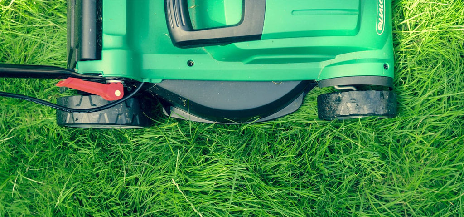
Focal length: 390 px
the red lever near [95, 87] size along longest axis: 0.107 meters.
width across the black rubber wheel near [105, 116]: 0.051 meters.
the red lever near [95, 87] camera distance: 0.630 meters.
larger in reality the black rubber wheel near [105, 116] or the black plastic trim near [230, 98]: The black plastic trim.
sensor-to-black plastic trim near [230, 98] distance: 0.702 meters.
